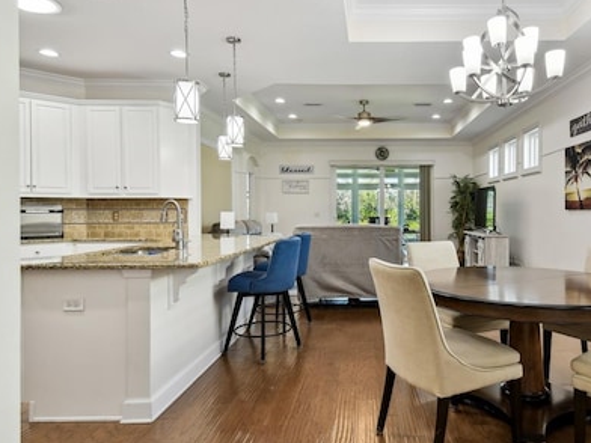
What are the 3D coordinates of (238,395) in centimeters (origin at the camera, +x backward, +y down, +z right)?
(-276, 110, -33)

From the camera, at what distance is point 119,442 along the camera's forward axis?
2.31 meters

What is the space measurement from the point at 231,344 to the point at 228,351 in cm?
19

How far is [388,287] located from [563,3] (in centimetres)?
313

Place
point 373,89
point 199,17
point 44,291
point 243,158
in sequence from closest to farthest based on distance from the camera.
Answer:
point 44,291
point 199,17
point 373,89
point 243,158

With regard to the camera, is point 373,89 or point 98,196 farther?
point 373,89

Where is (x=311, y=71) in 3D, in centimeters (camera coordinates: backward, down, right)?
(-443, -159, 19)

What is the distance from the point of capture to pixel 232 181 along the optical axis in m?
7.33

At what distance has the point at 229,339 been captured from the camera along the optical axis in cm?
362

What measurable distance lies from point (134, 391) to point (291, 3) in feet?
8.81

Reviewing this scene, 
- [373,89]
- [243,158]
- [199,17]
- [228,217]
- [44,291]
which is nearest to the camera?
[44,291]

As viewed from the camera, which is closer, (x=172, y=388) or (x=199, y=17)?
(x=172, y=388)

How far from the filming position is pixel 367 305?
5.10 meters

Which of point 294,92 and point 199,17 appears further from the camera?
point 294,92

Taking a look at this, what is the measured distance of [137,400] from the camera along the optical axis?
2519 mm

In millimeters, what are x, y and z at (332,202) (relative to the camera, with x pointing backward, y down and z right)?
(-8980, -407, 847)

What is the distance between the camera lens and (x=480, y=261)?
20.3 feet

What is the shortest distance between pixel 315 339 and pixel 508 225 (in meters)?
4.02

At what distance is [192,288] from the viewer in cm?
309

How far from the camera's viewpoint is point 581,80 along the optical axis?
3.98 metres

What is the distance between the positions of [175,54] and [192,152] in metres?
1.27

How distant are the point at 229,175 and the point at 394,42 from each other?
4.19 metres

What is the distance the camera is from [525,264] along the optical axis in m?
5.45
